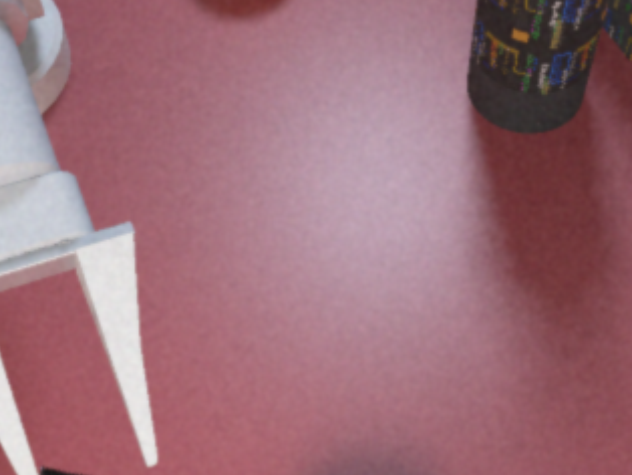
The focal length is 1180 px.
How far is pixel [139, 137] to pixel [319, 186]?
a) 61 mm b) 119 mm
b
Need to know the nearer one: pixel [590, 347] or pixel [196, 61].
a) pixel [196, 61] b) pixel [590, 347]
b
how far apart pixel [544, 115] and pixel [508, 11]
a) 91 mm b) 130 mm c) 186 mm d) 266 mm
a
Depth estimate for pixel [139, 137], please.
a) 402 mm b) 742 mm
b
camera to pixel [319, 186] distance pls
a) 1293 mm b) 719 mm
b
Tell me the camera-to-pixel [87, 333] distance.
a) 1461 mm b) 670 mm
b
